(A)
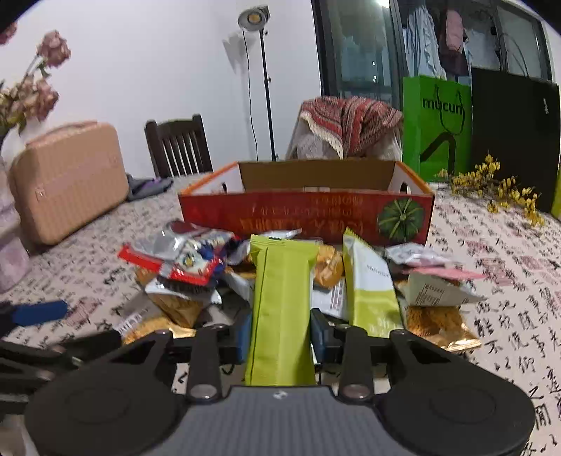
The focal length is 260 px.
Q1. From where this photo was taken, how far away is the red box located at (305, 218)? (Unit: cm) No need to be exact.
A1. ~31 centimeters

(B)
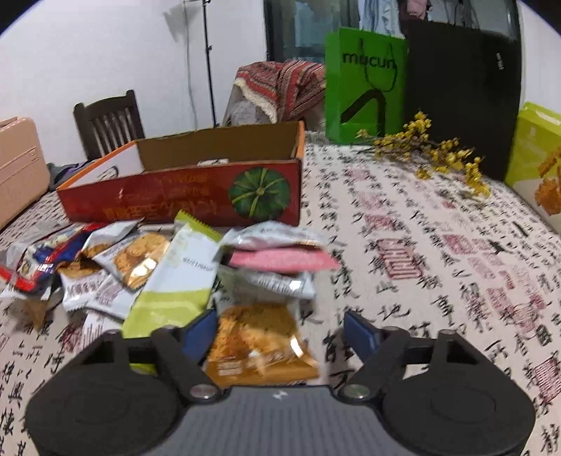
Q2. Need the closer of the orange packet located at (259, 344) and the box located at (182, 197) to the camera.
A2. the orange packet

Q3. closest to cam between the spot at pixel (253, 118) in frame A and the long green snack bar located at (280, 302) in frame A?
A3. the long green snack bar located at (280, 302) in frame A

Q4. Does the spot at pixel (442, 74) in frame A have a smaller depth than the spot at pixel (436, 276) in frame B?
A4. no

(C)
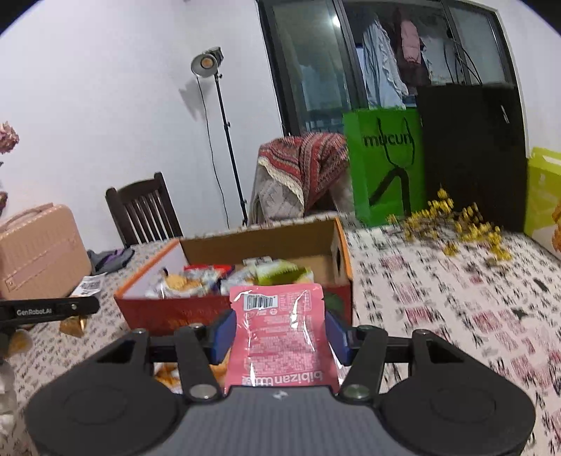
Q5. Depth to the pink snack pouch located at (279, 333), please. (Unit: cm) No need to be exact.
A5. ~14 centimeters

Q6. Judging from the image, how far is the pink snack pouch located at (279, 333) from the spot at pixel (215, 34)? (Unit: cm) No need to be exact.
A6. ~220 centimeters

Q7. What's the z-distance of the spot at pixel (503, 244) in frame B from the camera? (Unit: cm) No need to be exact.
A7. ~23 centimeters

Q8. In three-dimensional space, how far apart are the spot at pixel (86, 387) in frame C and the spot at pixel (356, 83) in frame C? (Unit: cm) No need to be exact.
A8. ~217 centimeters

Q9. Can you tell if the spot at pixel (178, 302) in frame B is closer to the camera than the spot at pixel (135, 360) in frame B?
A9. no

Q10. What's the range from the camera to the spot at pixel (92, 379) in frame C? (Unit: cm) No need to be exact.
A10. ~5 centimeters

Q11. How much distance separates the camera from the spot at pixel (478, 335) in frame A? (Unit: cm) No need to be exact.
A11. ~16 centimeters

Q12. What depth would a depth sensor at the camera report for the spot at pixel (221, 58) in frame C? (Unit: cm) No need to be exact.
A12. ~140 centimeters

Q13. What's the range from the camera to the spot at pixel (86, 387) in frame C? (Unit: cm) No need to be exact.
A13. ~5 centimeters

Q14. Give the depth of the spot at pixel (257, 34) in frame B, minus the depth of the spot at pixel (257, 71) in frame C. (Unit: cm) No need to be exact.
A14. -25 centimeters

